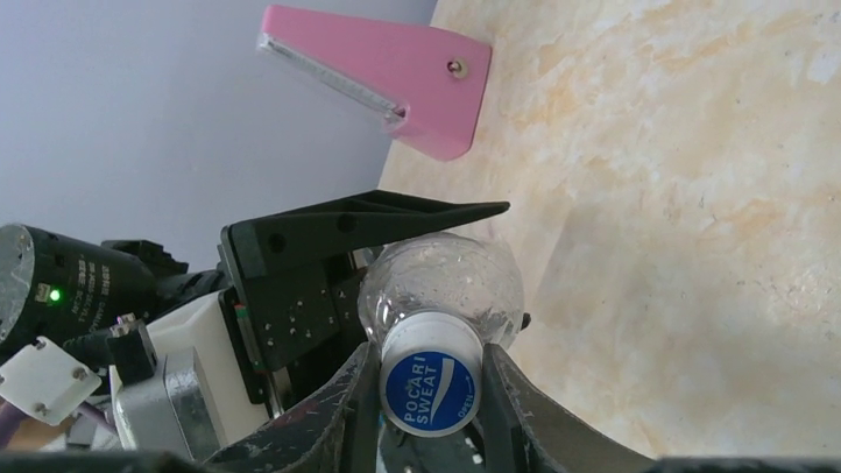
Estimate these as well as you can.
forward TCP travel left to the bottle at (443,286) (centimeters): 3.4
